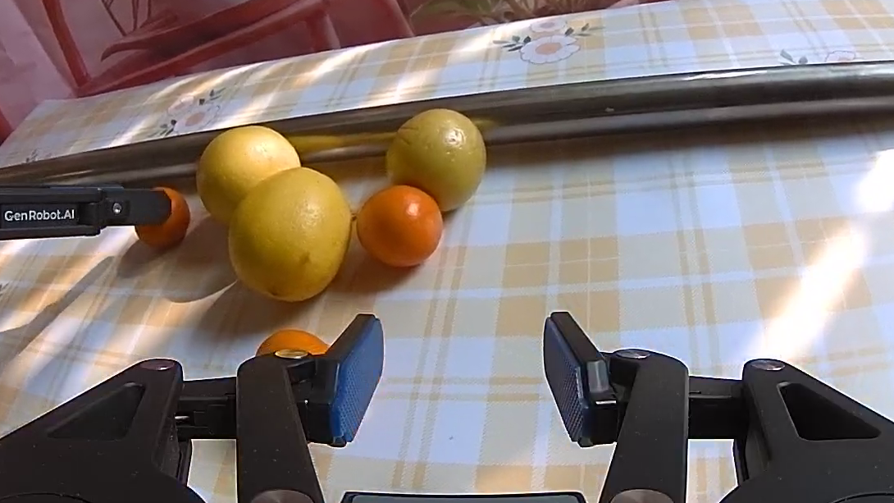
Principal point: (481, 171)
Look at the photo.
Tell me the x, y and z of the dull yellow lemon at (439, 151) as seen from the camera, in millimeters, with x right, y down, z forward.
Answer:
(-11, -13, 268)
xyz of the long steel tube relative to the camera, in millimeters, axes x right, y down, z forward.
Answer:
(198, -46, 255)
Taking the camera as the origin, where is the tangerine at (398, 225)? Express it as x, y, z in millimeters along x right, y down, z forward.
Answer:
(-27, 18, 256)
